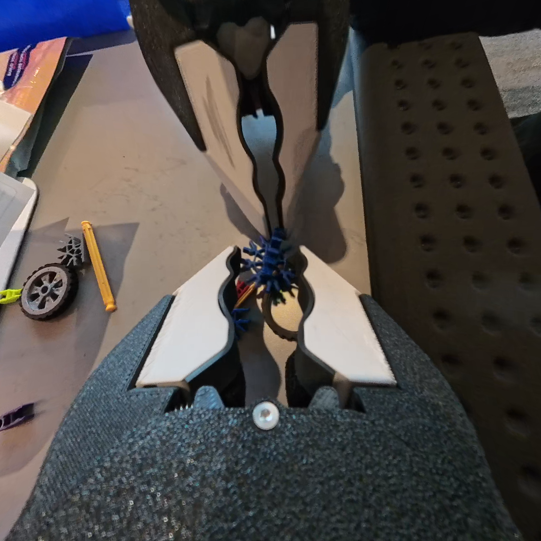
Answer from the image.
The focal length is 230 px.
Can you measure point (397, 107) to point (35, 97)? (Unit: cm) 34.4cm
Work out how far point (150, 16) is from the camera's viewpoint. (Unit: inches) 3.7in
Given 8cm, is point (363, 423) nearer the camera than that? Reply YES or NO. YES
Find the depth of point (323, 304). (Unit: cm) 8.8cm
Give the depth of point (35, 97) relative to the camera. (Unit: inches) 9.1in
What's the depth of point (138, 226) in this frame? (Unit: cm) 19.2cm
